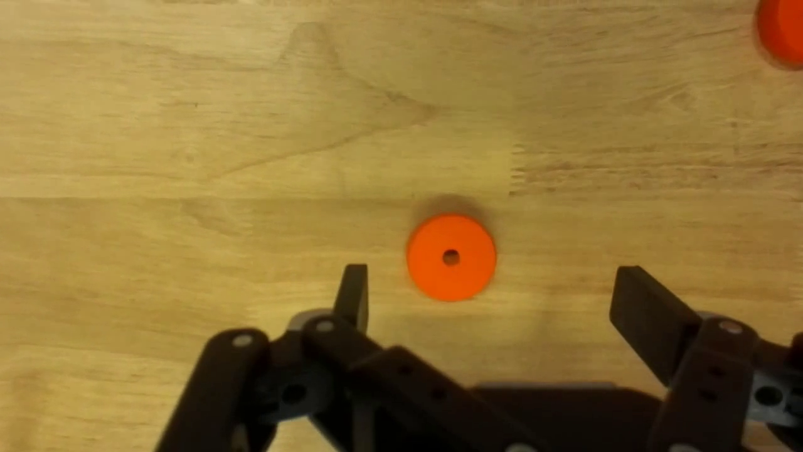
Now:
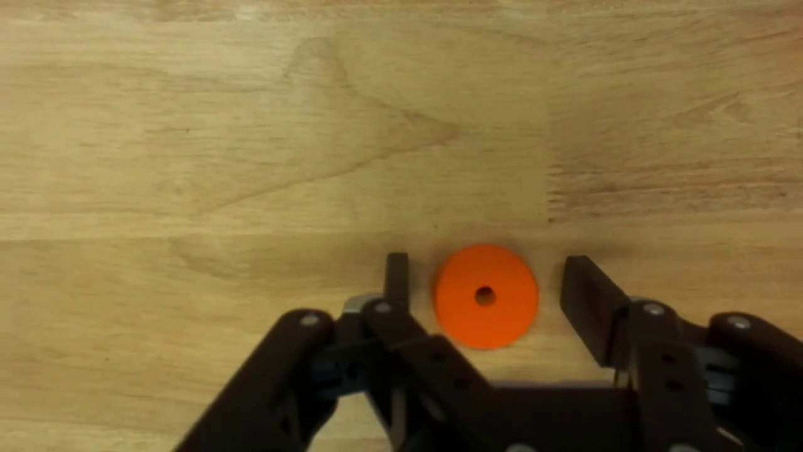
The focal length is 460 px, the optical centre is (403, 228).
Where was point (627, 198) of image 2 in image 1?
[579, 175]
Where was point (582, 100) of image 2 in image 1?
[546, 87]
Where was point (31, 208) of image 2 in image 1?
[61, 170]
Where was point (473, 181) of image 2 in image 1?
[447, 157]
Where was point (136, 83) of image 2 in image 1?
[149, 61]
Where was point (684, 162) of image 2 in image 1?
[632, 146]
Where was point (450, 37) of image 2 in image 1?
[430, 25]
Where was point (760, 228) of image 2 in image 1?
[693, 204]
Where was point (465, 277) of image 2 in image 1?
[435, 241]
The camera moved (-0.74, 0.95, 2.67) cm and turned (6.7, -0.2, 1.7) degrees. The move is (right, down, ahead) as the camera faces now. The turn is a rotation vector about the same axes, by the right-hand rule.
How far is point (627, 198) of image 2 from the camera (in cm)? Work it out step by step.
Match in image 1: (579, 175)
Lens distortion: small
Without the rotation = (579, 175) rotated by (-6.7, 0.2, -1.7) degrees = (579, 224)
Disparity in x = 579 − 627 = -48 px
Pixels from centre = 579 − 403 = 176 px
Depth = (focal length × move right − pixels from centre × move ahead) / disparity = (460 × (-0.74) − 176 × 2.67) / (-48) = (-340.4 − 469.92) / (-48) = -810.32 / (-48) = 16.9 cm
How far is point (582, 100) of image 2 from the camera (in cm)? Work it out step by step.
Match in image 1: (546, 87)
Lens distortion: small
Without the rotation = (546, 87) rotated by (-6.7, 0.2, -1.7) degrees = (540, 140)
Disparity in x = 540 − 582 = -42 px
Pixels from centre = 540 − 403 = 137 px
Depth = (focal length × move right − pixels from centre × move ahead) / disparity = (460 × (-0.74) − 137 × 2.67) / (-42) = (-340.4 − 365.79) / (-42) = -706.19 / (-42) = 16.8 cm
